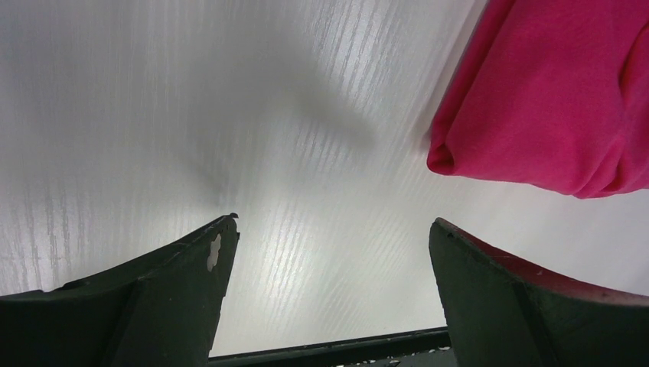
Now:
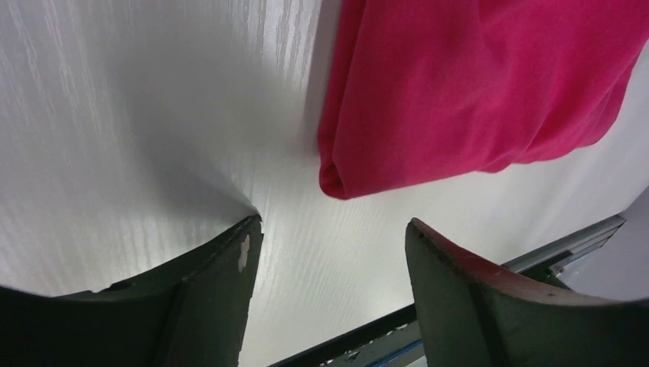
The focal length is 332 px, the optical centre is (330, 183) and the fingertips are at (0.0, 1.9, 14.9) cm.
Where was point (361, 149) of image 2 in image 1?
[474, 133]
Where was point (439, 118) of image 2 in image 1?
[546, 119]
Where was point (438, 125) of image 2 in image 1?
[544, 124]
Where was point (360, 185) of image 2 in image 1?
[468, 164]
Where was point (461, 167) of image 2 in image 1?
[551, 172]
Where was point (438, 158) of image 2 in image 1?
[535, 156]
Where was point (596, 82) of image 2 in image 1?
out of view
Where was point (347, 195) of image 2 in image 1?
[454, 171]
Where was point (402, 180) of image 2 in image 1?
[502, 168]
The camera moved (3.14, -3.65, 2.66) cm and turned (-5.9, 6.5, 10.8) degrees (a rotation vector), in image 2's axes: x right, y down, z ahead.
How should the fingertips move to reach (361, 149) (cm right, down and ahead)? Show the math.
Match in image 1: (474, 133)
Lens distortion: small
Corrected for the turn = (474, 133) rotated by (5.9, -6.5, -10.8) degrees = (420, 78)
Parallax in y = 78 - 149 = -71 px
Pixels from centre = 78 - 183 = -105 px
Depth = (focal length * move down - pixels from centre * move ahead) / parallax = (332 * (-3.65) - (-105) * 2.66) / (-71) = (-1211.8 - (-279.3)) / (-71) = -932.5 / (-71) = 13.1 cm
Right of the camera = (x - centre x) * depth / focal length = (361 - 330) * 13.1 / 332 = 1.2 cm
Down from the camera = (y - centre y) * depth / focal length = (149 - 183) * 13.1 / 332 = -1.3 cm
From the fingertips = (right, down, depth) - fingertips = (1.2, -1.3, 13.1) - (0.0, 1.9, 14.9) = (1.2, -3.2, -1.8) cm
Between the fingers? no
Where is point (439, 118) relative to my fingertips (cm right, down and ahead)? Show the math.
Match in image 1: (546, 119)
Lens distortion: small
Corrected for the turn = (546, 119) rotated by (5.9, -6.5, -10.8) degrees = (484, 53)
Parallax in y = 53 - 118 = -65 px
Pixels from centre = 53 - 183 = -130 px
Depth = (focal length * move down - pixels from centre * move ahead) / parallax = (332 * (-3.65) - (-130) * 2.66) / (-65) = (-1211.8 - (-345.8)) / (-65) = -866 / (-65) = 13.3 cm
Right of the camera = (x - centre x) * depth / focal length = (439 - 330) * 13.3 / 332 = 4.4 cm
Down from the camera = (y - centre y) * depth / focal length = (118 - 183) * 13.3 / 332 = -2.6 cm
From the fingertips = (right, down, depth) - fingertips = (4.4, -2.6, 13.3) - (0.0, 1.9, 14.9) = (4.4, -4.5, -1.6) cm
Between the fingers? no
